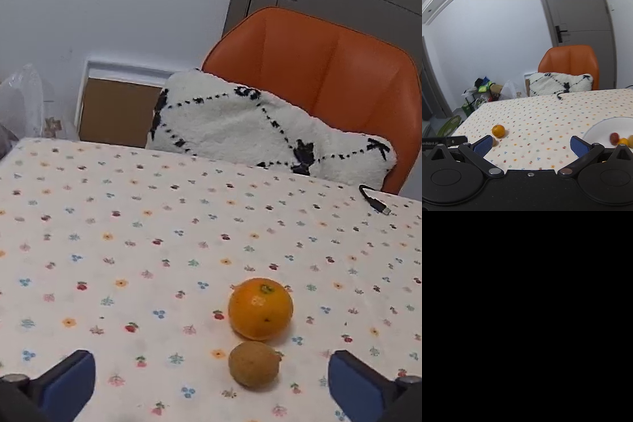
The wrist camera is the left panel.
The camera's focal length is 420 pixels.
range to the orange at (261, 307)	22.8 cm.
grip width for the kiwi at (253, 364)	2.7 cm.
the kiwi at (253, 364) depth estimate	20.8 cm.
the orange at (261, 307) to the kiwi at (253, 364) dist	3.4 cm.
